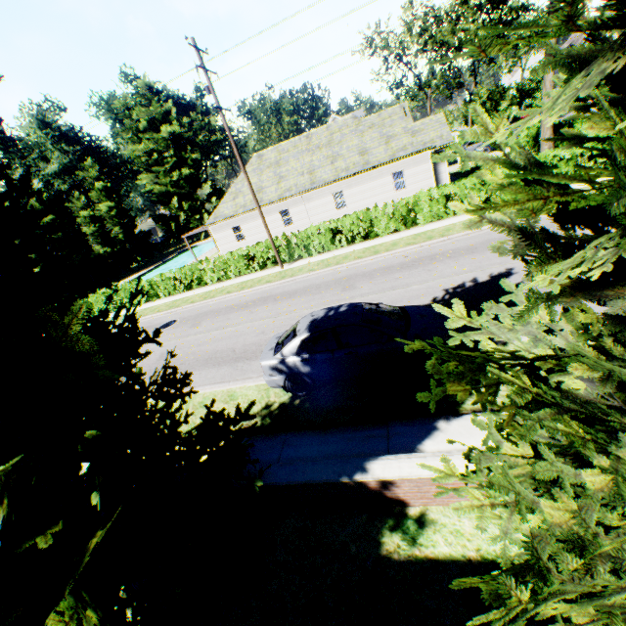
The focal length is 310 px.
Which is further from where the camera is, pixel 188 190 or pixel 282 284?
pixel 188 190

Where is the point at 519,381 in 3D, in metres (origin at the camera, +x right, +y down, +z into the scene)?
(1.53, 0.51, 2.31)

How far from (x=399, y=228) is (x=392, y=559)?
17391 millimetres

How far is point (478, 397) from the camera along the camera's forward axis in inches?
104

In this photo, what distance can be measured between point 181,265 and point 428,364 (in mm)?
51866

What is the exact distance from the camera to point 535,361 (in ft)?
8.06

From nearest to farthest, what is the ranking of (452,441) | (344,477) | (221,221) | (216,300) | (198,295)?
1. (452,441)
2. (344,477)
3. (216,300)
4. (198,295)
5. (221,221)

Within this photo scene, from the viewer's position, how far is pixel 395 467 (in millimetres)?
4605

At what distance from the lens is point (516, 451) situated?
283 centimetres

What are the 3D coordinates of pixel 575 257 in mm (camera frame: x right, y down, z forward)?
(1261, -265, 1503)

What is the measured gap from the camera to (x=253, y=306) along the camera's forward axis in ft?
50.6

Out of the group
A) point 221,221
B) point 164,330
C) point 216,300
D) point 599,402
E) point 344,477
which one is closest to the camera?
point 599,402

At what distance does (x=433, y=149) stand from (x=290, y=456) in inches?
996

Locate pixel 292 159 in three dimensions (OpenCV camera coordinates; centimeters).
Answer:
(-183, -1400, 2862)

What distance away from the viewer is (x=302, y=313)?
41.8ft

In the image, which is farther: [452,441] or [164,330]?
[164,330]

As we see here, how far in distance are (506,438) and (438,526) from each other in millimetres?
1687

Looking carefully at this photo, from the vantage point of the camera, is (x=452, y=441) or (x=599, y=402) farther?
(x=452, y=441)

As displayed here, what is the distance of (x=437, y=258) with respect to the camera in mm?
13156

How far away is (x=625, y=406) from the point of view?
8.15 feet

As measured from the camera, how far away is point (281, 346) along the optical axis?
784cm

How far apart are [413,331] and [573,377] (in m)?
4.36

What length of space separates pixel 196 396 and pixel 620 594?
9500 millimetres
